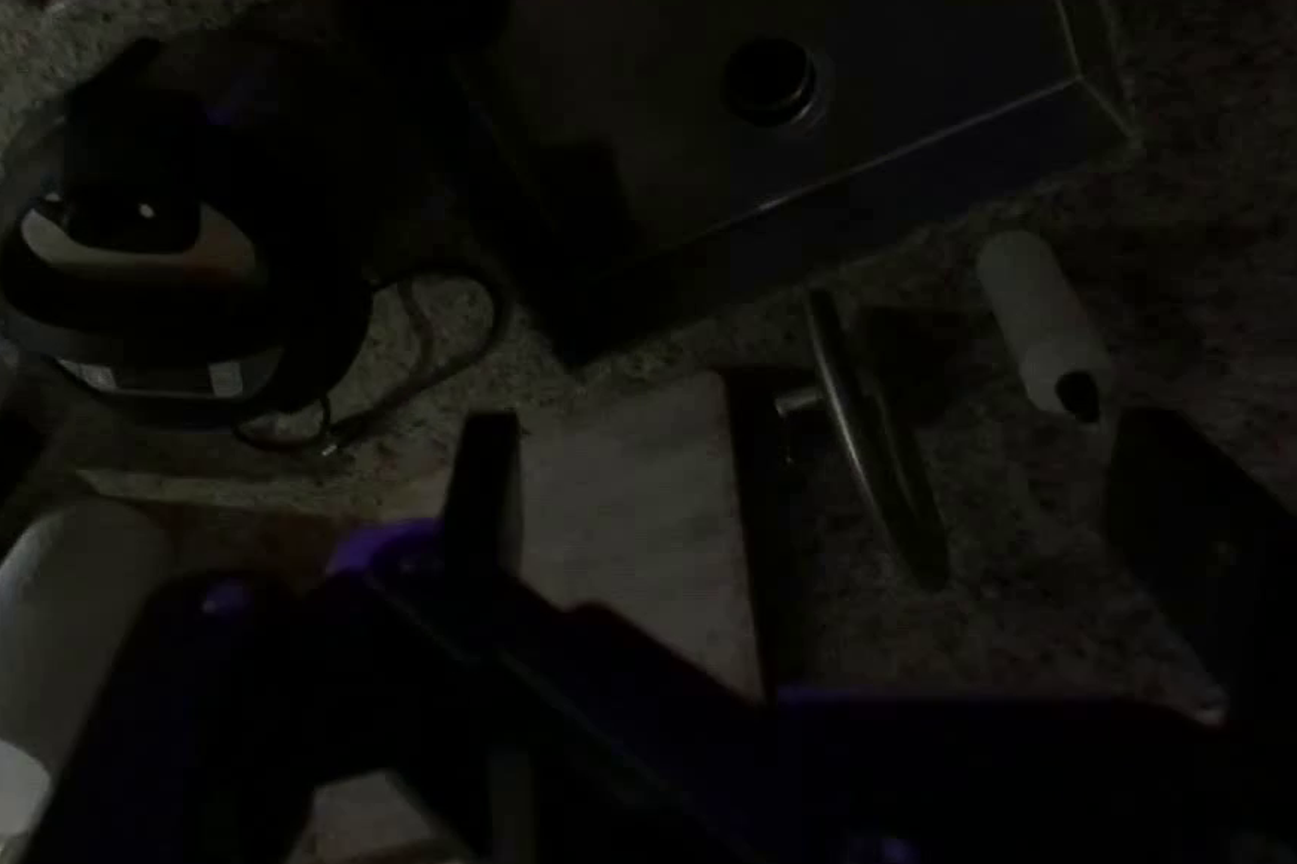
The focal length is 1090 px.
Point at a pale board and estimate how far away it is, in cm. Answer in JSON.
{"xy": [643, 498], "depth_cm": 93.1}
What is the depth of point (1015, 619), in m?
0.742
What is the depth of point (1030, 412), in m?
0.878
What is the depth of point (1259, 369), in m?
0.808
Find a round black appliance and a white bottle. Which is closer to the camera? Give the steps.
Round black appliance: at (171, 262), depth ≈ 68.2 cm
White bottle: at (1037, 314), depth ≈ 83.2 cm
Depths: 68.2 < 83.2
Answer: round black appliance
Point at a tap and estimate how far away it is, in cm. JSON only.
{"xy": [857, 424], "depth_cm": 63.2}
